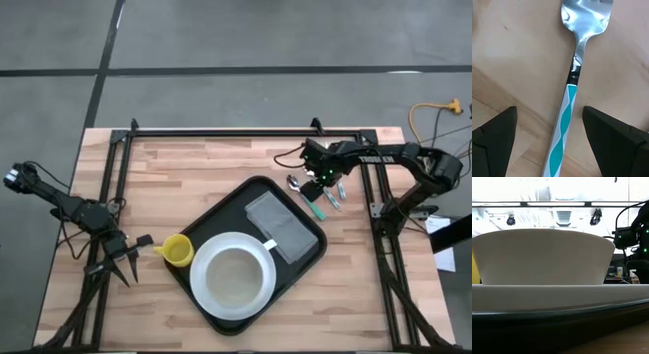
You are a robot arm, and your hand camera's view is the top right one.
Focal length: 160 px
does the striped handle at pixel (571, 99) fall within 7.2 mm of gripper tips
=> No.
